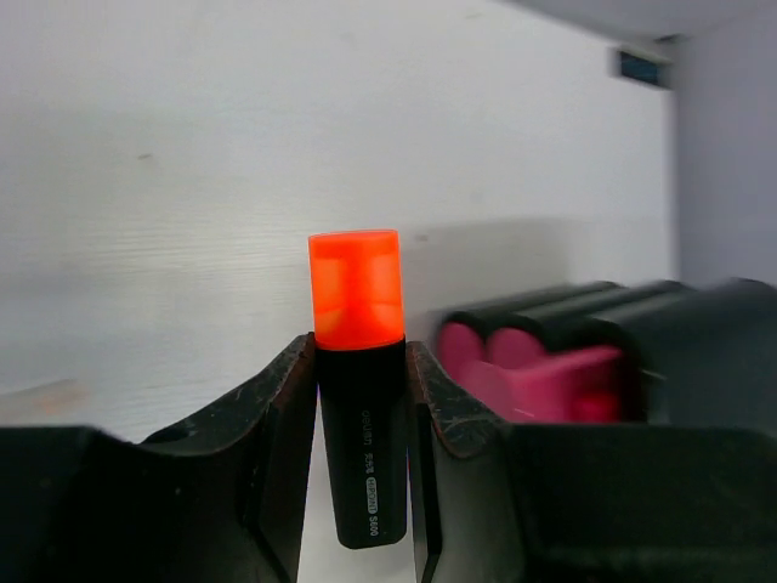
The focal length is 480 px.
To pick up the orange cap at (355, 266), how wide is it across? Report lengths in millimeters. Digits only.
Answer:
25
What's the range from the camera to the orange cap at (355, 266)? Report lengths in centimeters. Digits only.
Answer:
12.9
